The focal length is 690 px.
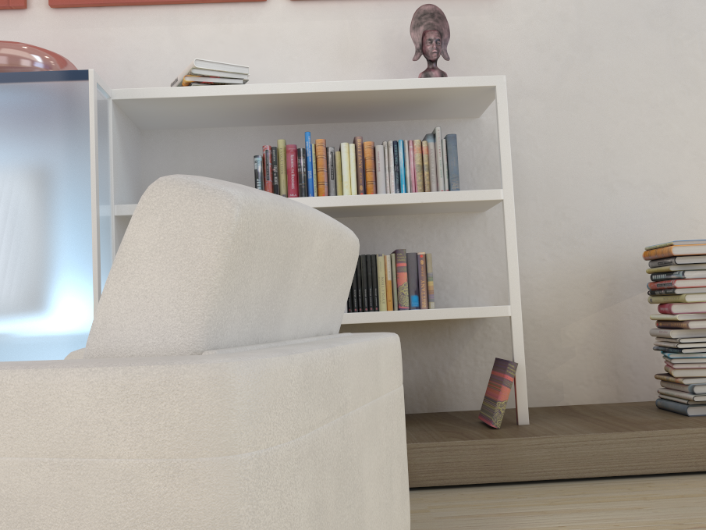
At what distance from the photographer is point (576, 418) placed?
2807mm

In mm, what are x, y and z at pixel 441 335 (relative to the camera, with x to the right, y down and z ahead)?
(406, 321, 3179)

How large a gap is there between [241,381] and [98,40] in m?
2.84

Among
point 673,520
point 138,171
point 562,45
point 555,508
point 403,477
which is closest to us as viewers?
point 403,477

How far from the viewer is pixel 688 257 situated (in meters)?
2.83

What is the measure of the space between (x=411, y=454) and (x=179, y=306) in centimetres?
165

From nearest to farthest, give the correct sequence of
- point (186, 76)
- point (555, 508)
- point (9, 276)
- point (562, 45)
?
point (555, 508)
point (9, 276)
point (186, 76)
point (562, 45)

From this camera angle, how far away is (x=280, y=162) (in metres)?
2.82

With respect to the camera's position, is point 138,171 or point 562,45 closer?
point 138,171

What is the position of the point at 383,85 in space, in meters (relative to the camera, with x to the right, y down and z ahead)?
(0.12, -0.72, 2.78)

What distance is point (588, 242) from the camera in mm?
3249

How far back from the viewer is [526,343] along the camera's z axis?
3.20 metres

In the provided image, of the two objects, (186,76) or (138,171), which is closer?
(186,76)

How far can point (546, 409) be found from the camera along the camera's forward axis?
310 centimetres

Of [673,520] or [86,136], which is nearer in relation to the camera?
[673,520]

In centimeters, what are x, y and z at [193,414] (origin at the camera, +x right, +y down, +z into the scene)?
(-19, 17, 81)

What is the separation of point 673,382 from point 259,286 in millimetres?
2347

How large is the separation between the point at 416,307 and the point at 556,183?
101 cm

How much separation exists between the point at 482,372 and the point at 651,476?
0.87m

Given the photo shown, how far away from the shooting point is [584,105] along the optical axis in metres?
3.30

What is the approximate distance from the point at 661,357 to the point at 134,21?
2902 millimetres

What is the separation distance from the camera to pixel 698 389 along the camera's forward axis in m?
2.75

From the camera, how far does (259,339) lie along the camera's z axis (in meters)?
1.12
